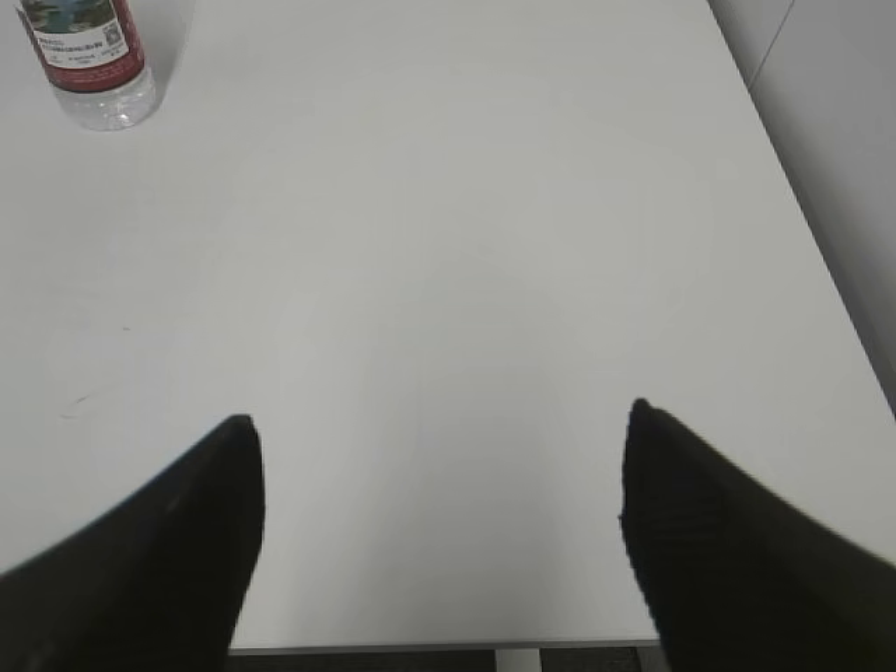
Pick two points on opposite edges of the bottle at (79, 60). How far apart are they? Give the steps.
Physical size ~ 5.5 cm
Edge pixels: (46, 72), (139, 40)
Size in the image = sqrt((139 - 46)**2 + (72 - 40)**2) = 98 px
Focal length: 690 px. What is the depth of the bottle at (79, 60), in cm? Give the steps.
Distance = focal length * physical size / size in the image = 690 * 5.5 / 98 = 38.7 cm
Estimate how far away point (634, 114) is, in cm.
49.2
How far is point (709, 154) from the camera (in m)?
0.47
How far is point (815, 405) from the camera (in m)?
0.36
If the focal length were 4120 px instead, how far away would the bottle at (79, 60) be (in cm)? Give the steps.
Distance = focal length * physical size / size in the image = 4120 * 5.5 / 98 = 231.2 cm
